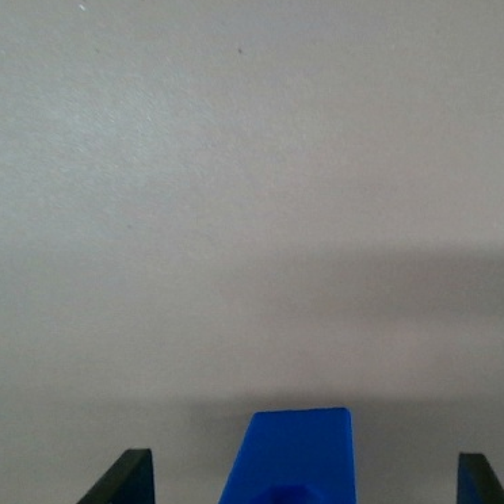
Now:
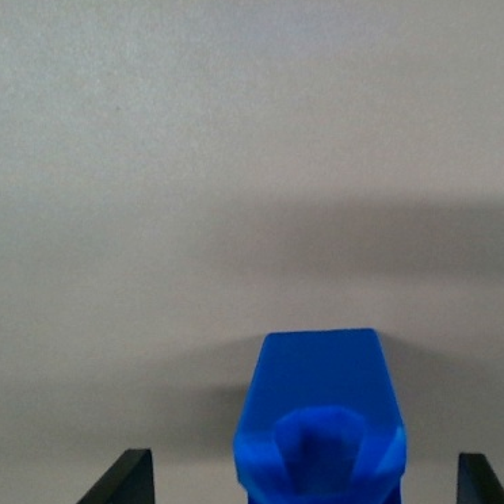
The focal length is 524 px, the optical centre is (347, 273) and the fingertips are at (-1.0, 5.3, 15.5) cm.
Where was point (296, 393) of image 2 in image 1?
[270, 472]
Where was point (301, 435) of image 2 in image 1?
out of view
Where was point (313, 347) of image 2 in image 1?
[292, 426]
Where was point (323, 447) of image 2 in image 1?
out of view
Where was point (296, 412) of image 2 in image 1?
[269, 488]
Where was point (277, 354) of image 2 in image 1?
[260, 433]
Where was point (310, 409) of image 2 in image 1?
[282, 486]
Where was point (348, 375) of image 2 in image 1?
[317, 455]
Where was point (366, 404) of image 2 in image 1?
[328, 484]
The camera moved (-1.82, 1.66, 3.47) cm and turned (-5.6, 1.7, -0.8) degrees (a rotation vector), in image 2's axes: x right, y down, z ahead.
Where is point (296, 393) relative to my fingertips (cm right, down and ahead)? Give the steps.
Same point in image 1: (270, 472)
Lens distortion: small
With the camera's turn undone = (270, 472) rotated by (5.6, -1.7, 0.8) degrees = (254, 415)
Disparity in x = 254 - 296 = -42 px
Pixels from centre = 254 - 347 = -93 px
Depth = (focal length · move right - pixels from centre · move ahead) / disparity = (524 · (-1.82) - (-93) · 3.47) / (-42) = (-953.68 - (-322.71)) / (-42) = -630.97 / (-42) = 15.0 cm
Right of the camera = (x - centre x) · depth / focal length = (296 - 347) · 15.0 / 524 = -1.5 cm
Down from the camera = (y - centre y) · depth / focal length = (393 - 273) · 15.0 / 524 = 3.4 cm
From the fingertips = (right, down, depth) - fingertips = (-1.5, 3.4, 15.0) - (-1.0, 5.3, 15.5) = (-0.5, -1.9, -0.5) cm
Between the fingers? no
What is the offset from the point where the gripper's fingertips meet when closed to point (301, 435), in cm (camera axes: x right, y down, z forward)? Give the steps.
Same point in image 1: out of view, so can't triangulate
Estimated depth ≈ 14.2 cm
Right of the camera = (x - centre x) · depth / focal length = (301 - 347) · 14.2 / 524 = -1.2 cm
Down from the camera = (y - centre y) · depth / focal length = (435 - 273) · 14.2 / 524 = 4.4 cm
From the fingertips = (right, down, depth) - fingertips = (-1.2, 4.4, 14.2) - (-1.0, 5.3, 15.5) = (-0.2, -0.9, -1.3) cm
Between the fingers? maybe
